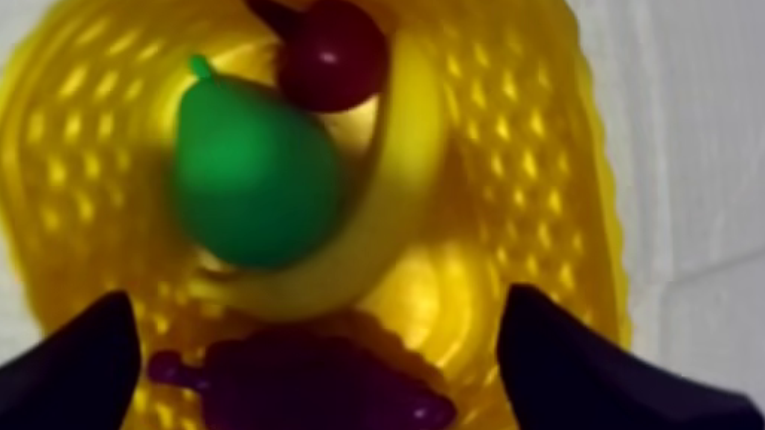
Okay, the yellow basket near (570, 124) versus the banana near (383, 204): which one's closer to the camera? The yellow basket near (570, 124) and the banana near (383, 204) differ in depth, and the closer of them is the yellow basket.
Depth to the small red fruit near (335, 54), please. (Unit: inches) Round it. Seen from the camera, the small red fruit near (335, 54) lies at a depth of 8 in.
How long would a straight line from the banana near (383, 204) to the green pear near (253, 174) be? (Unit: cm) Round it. Straight-line distance, the banana near (383, 204) to the green pear near (253, 174): 6 cm.
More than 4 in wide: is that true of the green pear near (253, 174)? no
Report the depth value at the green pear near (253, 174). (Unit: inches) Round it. The distance from the camera to the green pear near (253, 174) is 8 in.
